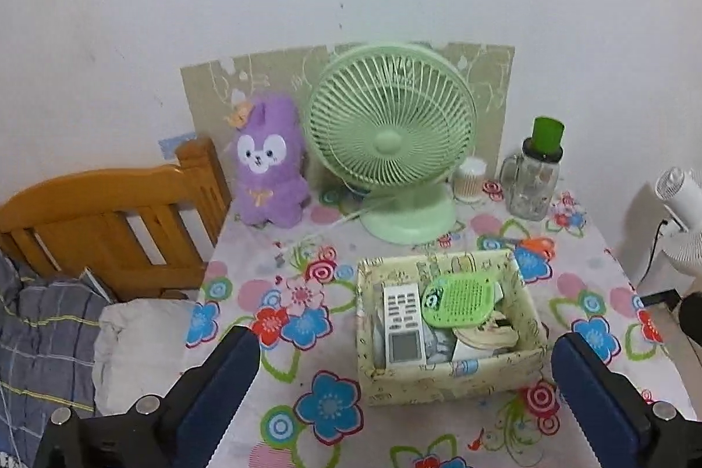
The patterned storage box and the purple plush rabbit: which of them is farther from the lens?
The purple plush rabbit is deeper.
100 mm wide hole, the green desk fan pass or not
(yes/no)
No.
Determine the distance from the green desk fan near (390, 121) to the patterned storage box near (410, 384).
Estimated: 283 mm.
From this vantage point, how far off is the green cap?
The camera is 525 mm from the green cap.
